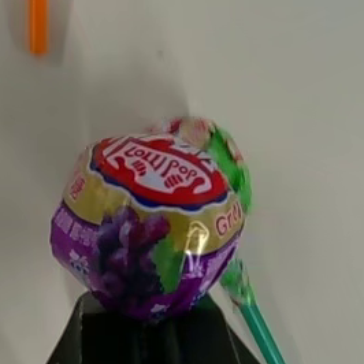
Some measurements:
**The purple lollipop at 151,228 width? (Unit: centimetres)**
2.7 cm

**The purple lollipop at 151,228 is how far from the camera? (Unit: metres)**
0.075 m

